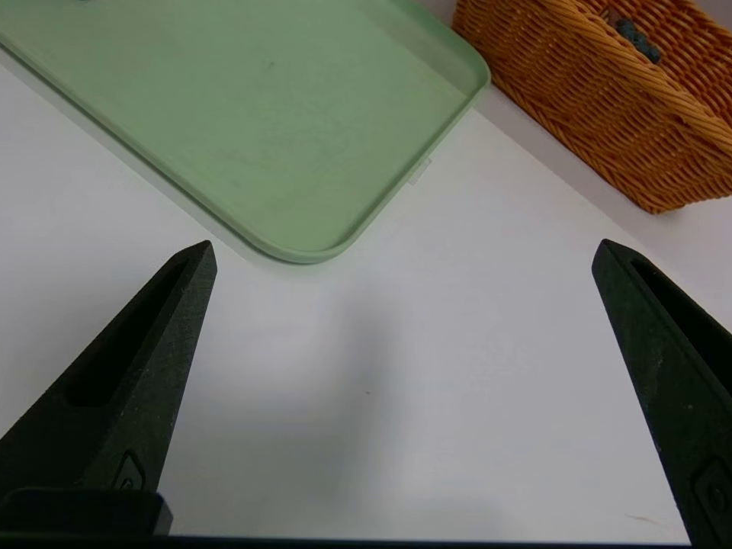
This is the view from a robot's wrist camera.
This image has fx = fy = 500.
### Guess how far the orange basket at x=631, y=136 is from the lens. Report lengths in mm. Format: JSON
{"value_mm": 355}

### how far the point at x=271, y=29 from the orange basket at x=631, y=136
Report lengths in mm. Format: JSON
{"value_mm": 260}

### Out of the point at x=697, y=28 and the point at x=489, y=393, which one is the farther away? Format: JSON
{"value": "point at x=697, y=28"}

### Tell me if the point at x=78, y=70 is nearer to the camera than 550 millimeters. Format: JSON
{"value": true}

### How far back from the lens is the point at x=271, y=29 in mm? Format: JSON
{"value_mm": 313}

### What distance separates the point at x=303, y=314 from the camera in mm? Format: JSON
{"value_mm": 224}

